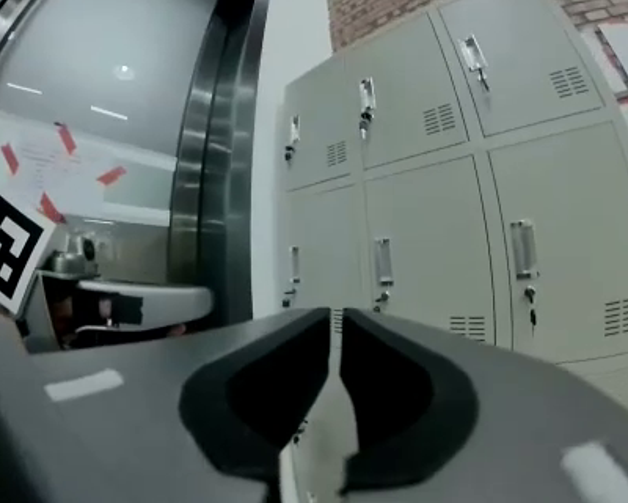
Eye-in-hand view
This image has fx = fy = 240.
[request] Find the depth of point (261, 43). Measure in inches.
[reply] 27.3
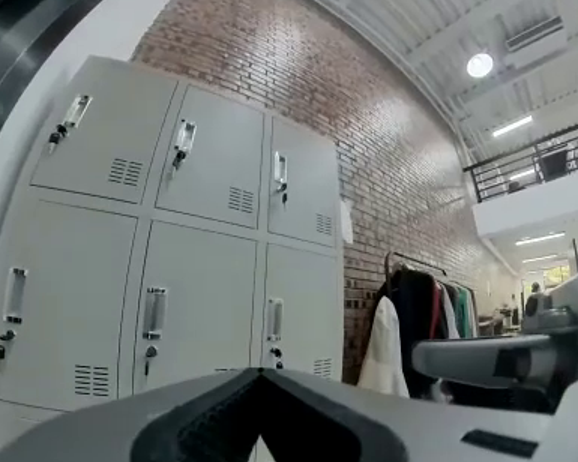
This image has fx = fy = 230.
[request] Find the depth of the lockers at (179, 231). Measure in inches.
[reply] 18.3
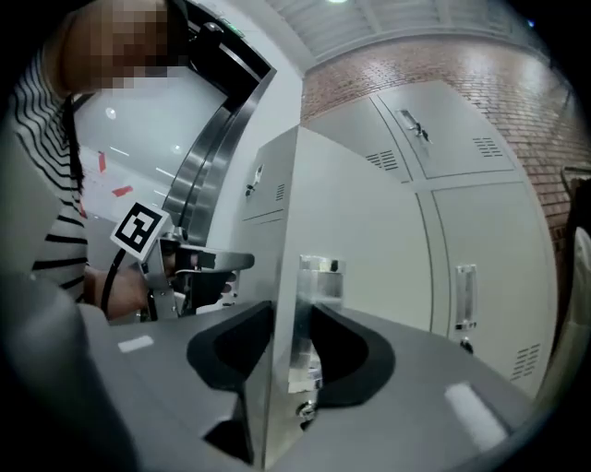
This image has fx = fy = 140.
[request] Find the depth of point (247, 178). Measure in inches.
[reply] 24.9
